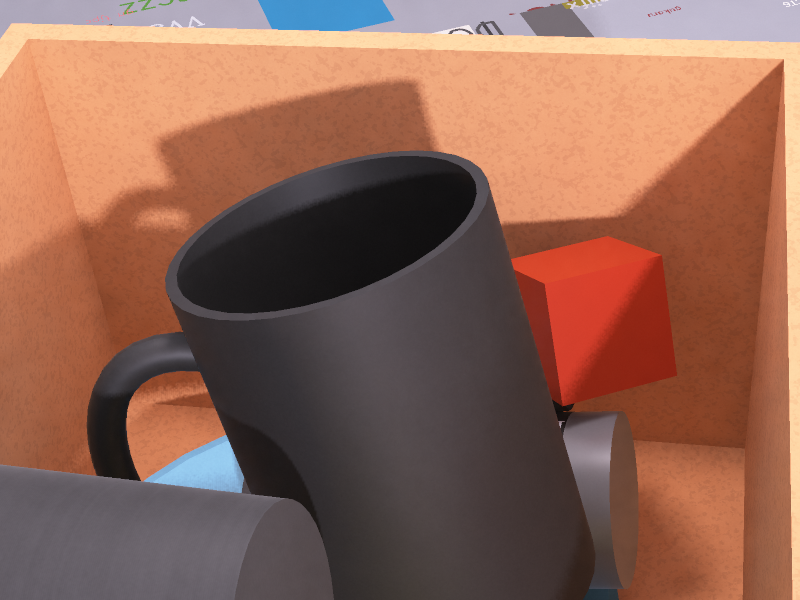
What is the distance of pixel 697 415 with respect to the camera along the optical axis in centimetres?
54.2

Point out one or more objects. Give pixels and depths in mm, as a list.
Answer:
- mug (375, 380): 333 mm

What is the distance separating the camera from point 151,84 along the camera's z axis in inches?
19.26

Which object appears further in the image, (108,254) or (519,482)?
(108,254)

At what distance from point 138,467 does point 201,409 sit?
0.036 metres

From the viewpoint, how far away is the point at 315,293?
408 millimetres

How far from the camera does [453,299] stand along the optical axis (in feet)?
1.101

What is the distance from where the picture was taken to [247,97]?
48.5cm

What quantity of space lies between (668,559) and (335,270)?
0.594 feet

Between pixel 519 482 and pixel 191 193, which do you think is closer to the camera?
pixel 519 482

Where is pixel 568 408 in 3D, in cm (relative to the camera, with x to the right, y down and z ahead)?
(5.3, 3.4, 46.6)

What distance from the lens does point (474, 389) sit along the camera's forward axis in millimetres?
345

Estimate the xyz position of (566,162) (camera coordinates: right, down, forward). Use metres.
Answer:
(0.054, -0.044, 0.479)

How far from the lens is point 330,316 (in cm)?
32.5

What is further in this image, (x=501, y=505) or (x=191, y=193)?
(x=191, y=193)

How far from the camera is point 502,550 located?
14.27 inches

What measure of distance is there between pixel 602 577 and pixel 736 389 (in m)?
0.117

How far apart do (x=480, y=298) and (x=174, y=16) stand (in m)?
0.539
